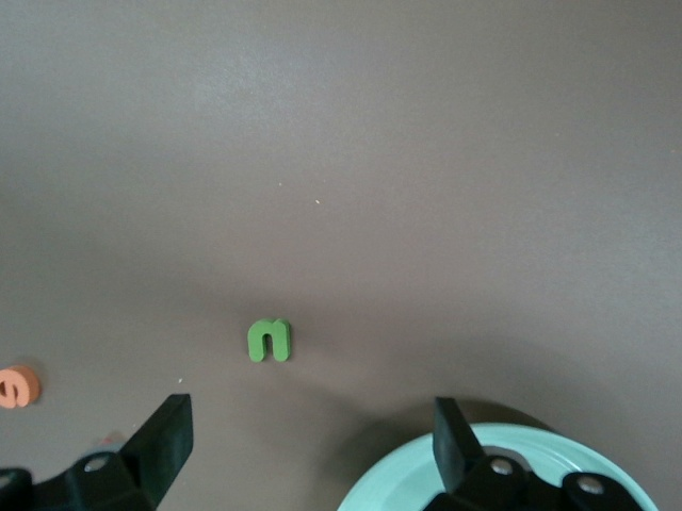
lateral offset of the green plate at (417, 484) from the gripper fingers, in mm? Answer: Right 55 mm
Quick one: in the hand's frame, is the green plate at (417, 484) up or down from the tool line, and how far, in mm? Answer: Down 85 mm
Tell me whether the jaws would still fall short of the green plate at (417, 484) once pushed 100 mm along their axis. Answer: No
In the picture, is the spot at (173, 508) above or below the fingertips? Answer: Below
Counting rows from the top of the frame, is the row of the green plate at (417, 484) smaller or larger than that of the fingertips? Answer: Larger
